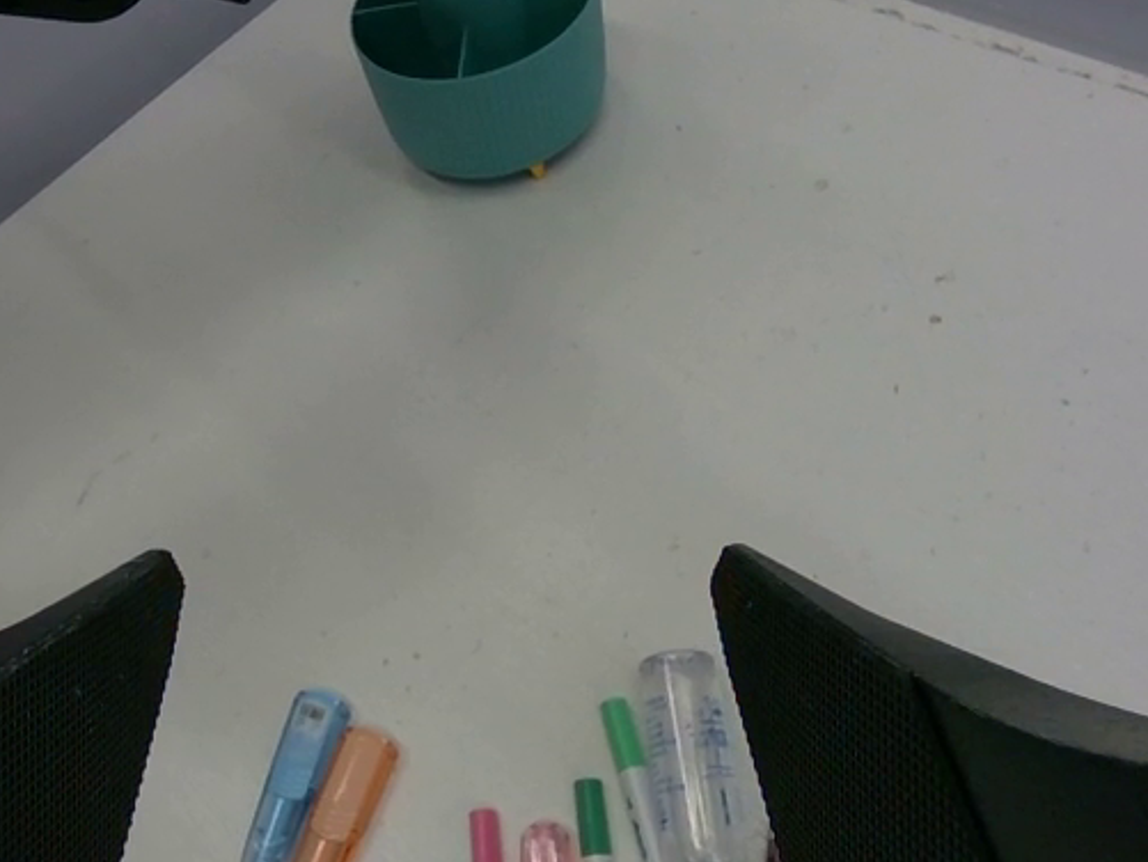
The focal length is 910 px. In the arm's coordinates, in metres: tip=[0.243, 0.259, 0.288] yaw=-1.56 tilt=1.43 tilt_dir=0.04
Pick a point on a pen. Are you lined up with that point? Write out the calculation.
Pen: pixel (592, 821)
Spot straight below the gripper: (606, 812)
Offset right in the image ≈ -0.006 m
Offset up in the image ≈ -0.003 m
Image right, in the arm's axes = (cos(yaw), sin(yaw)) = (cos(-1.56), sin(-1.56)) = (0.011, -1.000)
Image up, in the arm's axes = (-sin(yaw), cos(yaw)) = (1.000, 0.011)
Move = offset right · image right + offset up · image up = -0.006 · (0.011, -1.000) + (-0.003) · (1.000, 0.011) = (-0.003, 0.006) m
Target = tip + move = (0.243, 0.259) + (-0.003, 0.006) = (0.240, 0.265) m
Distance to move = √((-0.003)² + 0.006²) = 0.007 m
Lined up (within 0.02 m)? 0.007 < 0.02, so yes
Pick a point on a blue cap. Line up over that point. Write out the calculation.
Blue cap: pixel (317, 718)
Spot straight below the gripper: (606, 812)
Offset right in the image ≈ -0.129 m
Offset up in the image ≈ 0.044 m
Image right, in the arm's axes = (cos(yaw), sin(yaw)) = (cos(-1.56), sin(-1.56)) = (0.011, -1.000)
Image up, in the arm's axes = (-sin(yaw), cos(yaw)) = (1.000, 0.011)
Move = offset right · image right + offset up · image up = -0.129 · (0.011, -1.000) + 0.044 · (1.000, 0.011) = (0.043, 0.129) m
Target = tip + move = (0.243, 0.259) + (0.043, 0.129) = (0.286, 0.388) m
Distance to move = √(0.043² + 0.129²) = 0.136 m
Lined up before the move (within 0.02 m)? 0.136 ≥ 0.02, so no
